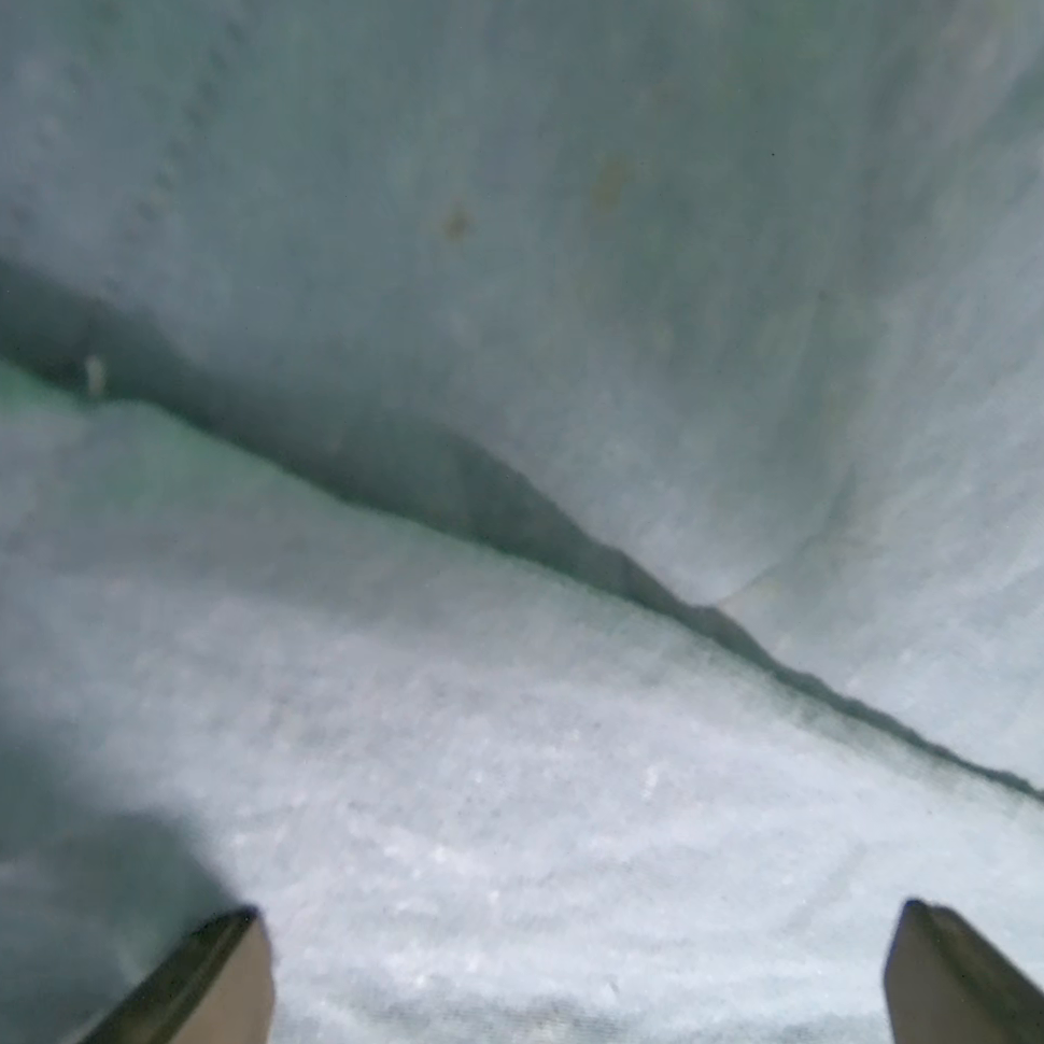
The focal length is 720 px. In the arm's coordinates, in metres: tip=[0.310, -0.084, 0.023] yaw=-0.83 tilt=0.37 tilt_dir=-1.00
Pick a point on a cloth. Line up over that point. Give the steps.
Cloth: pixel (914, 319)
Spot straight below the gripper: (541, 843)
Offset right in the picture ~ 0.050 m
Offset up in the picture ~ 0.067 m
Picture right, in the arm's axes = (cos(yaw), sin(yaw)) = (cos(-0.83), sin(-0.83)) = (0.675, -0.738)
Picture up, in the arm's axes = (-sin(yaw), cos(yaw)) = (0.738, 0.675)
Move = offset right * picture right + offset up * picture up = 0.050 * (0.675, -0.738) + 0.067 * (0.738, 0.675) = (0.083, 0.008) m
Goal = tip + move = (0.310, -0.084) + (0.083, 0.008) = (0.393, -0.076) m
Distance to move = sqrt(0.083**2 + 0.008**2) = 0.083 m
Lined up to begin with (within 0.02 m)? 0.083 >= 0.02, so no
